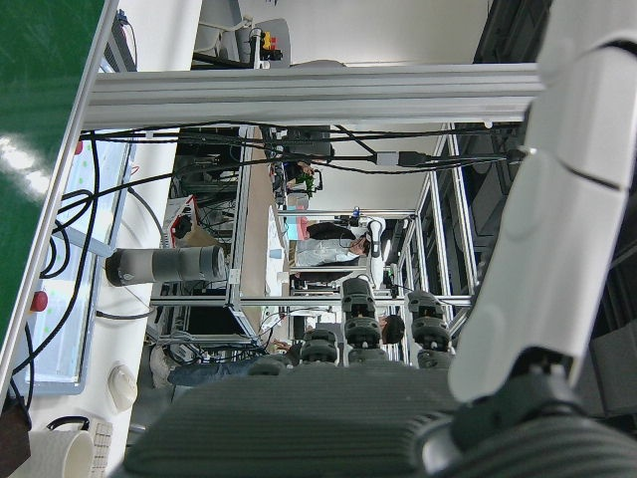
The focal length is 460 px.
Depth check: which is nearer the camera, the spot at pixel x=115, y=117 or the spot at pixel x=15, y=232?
The spot at pixel x=15, y=232.
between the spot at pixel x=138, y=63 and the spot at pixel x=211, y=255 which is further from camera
The spot at pixel x=138, y=63.
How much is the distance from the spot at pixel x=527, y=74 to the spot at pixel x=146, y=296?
96.5 cm.
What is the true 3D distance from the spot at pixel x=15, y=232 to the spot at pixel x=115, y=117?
28.3 cm.
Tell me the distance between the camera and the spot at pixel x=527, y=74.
50.0 cm.
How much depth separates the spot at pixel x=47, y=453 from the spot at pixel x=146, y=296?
49.9 cm.
